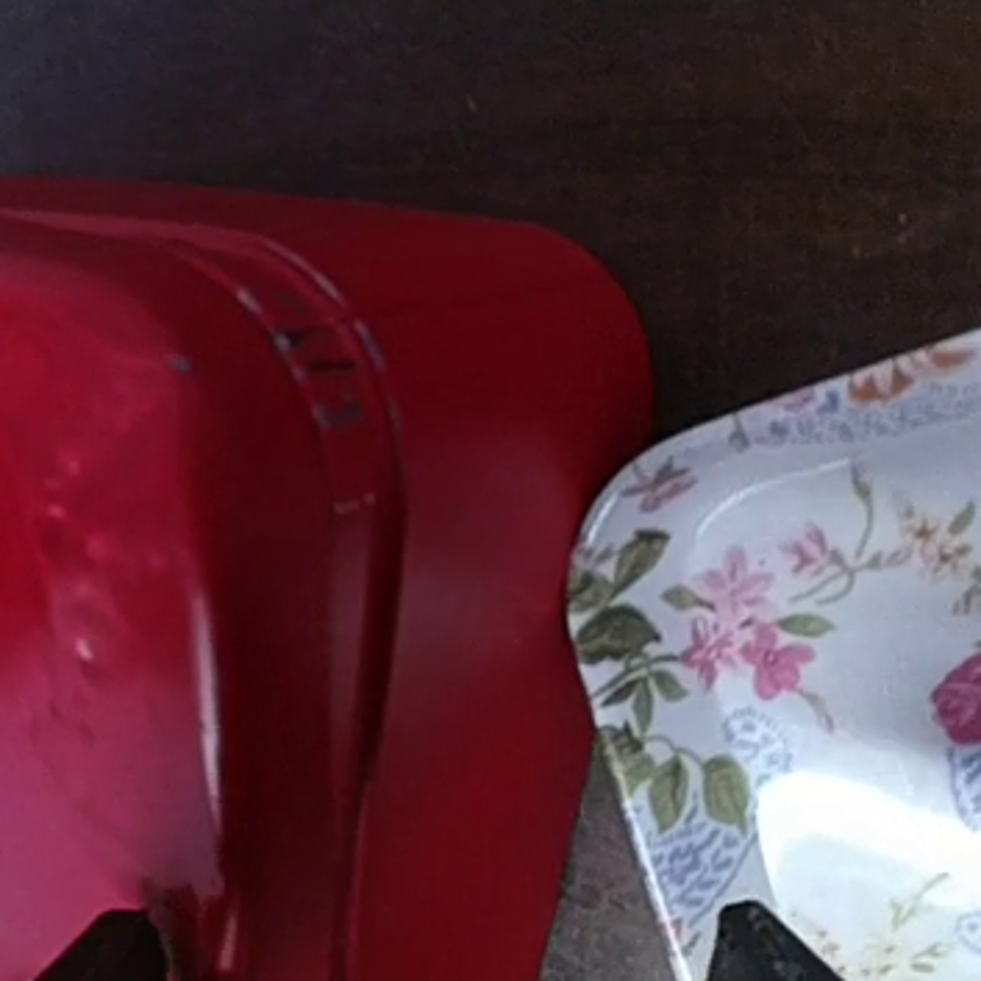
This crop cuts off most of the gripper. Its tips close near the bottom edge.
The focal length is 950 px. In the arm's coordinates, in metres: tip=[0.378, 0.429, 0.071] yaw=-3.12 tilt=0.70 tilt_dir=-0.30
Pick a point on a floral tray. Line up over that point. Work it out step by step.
Floral tray: at (932, 629)
Going straight down, the gripper lands at: (639, 775)
Error right in the picture ~ 0.038 m
Error up in the picture ~ 0.030 m
Picture right, in the arm's axes = (cos(yaw), sin(yaw)) = (cos(-3.12), sin(-3.12)) = (-1.000, -0.022)
Picture up, in the arm's axes = (-sin(yaw), cos(yaw)) = (0.022, -1.000)
Move = error right * picture right + error up * picture up = 0.038 * (-1.000, -0.022) + 0.030 * (0.022, -1.000) = (-0.037, -0.031) m
Goal = tip + move = (0.378, 0.429) + (-0.037, -0.031) = (0.341, 0.398) m
Length of the move = sqrt((-0.037)**2 + (-0.031)**2) = 0.048 m
Lined up before the move (within 0.02 m)? 0.048 >= 0.02, so no
